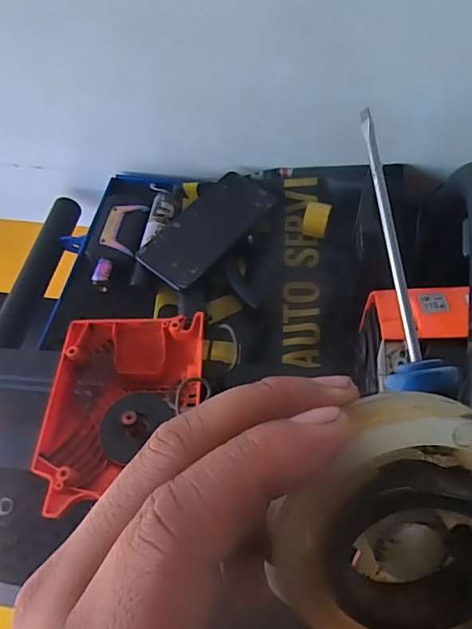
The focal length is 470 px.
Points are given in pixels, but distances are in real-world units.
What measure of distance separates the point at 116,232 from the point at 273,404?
18.09 inches

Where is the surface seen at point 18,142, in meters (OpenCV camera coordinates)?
(-0.283, -0.224, 0.612)

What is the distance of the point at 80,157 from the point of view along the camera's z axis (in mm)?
616

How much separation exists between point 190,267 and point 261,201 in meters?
0.125

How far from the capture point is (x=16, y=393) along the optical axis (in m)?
0.505

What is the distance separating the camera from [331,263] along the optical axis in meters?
0.521

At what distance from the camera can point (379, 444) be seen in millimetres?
112

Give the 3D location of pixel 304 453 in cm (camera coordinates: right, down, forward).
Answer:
(1.5, 3.1, 10.4)

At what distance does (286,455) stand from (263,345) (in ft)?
1.260

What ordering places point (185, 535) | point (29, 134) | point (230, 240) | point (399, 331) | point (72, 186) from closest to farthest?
1. point (185, 535)
2. point (399, 331)
3. point (230, 240)
4. point (29, 134)
5. point (72, 186)

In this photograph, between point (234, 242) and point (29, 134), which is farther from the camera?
point (29, 134)

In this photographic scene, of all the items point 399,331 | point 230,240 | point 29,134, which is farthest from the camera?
point 29,134

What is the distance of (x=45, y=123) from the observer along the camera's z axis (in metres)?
0.583

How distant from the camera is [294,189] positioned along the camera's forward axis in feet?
1.826

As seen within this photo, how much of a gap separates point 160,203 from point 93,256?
9.9cm

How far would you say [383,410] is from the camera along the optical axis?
12.0cm

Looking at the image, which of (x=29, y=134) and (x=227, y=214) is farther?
(x=29, y=134)

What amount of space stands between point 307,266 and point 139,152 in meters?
0.266

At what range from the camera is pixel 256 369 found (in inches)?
18.49

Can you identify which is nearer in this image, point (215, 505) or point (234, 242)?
point (215, 505)

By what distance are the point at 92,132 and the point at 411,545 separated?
23.31 inches

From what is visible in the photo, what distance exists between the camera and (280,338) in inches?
19.38

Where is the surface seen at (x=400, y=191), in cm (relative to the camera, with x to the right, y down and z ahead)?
(18.7, -14.0, 53.5)
